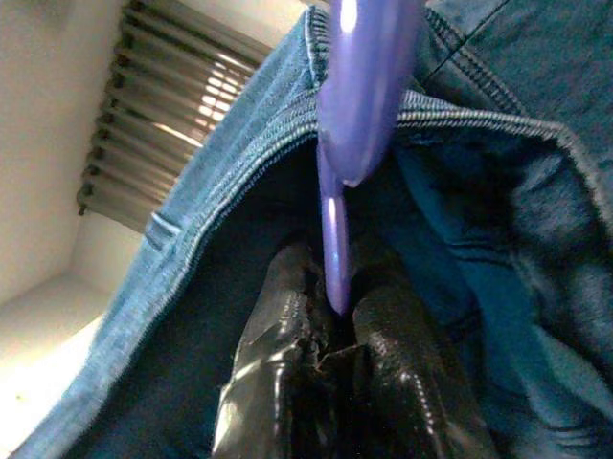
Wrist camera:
viewer distance to the point at [244, 189]	8 cm
the point at [358, 345] z distance from camera	6 cm
the point at [253, 175] depth	8 cm
the point at [328, 271] distance from viewpoint	7 cm
the point at [263, 166] depth from viewpoint	8 cm
camera depth of the point at [238, 368]	6 cm
the point at [359, 32] observed depth	6 cm
